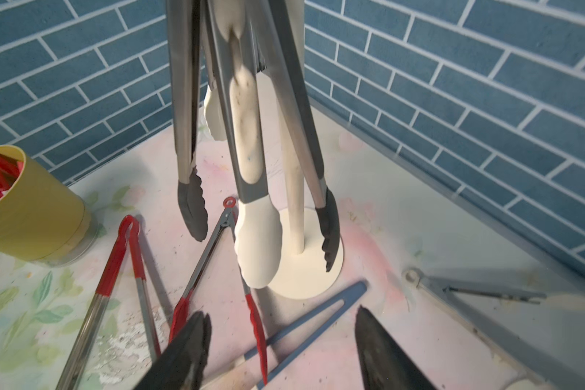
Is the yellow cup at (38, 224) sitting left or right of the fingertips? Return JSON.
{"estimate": "left"}

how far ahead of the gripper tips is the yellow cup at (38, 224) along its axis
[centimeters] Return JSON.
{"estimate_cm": 20.8}

